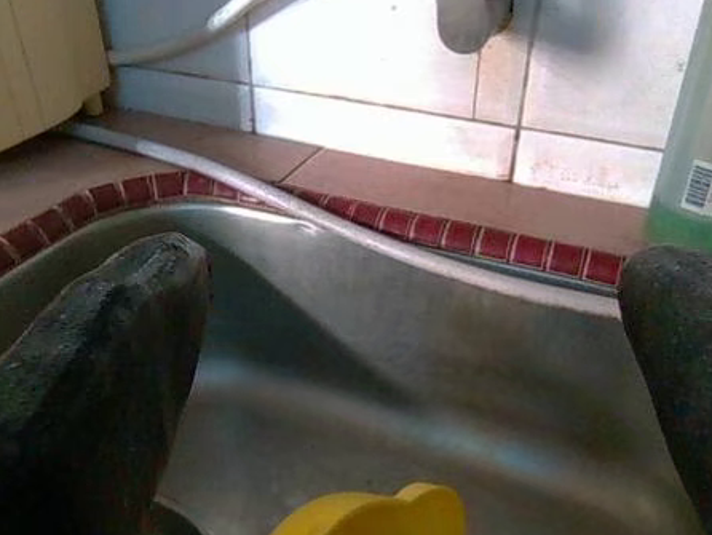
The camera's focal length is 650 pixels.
> Give the 3D distance separating the point at (213, 428) and the point at (680, 441). Give it in cm. Tell me briefly.
They're about 39.0 centimeters apart.
> What distance separates the point at (553, 329) from the point at (508, 126) in cm? Tell me briefly.
roughly 13.5 centimeters
> If I'm looking through this camera, how far away is the point at (91, 202) in cm? Tell me briefly.
Roughly 38.9 centimeters from the viewpoint.
> Under 60 centimeters from the camera, the point at (553, 329)?
Yes.
> Which one's further back, the point at (680, 441) or the point at (213, 428)? Tell me briefly.
I'd go with the point at (213, 428).
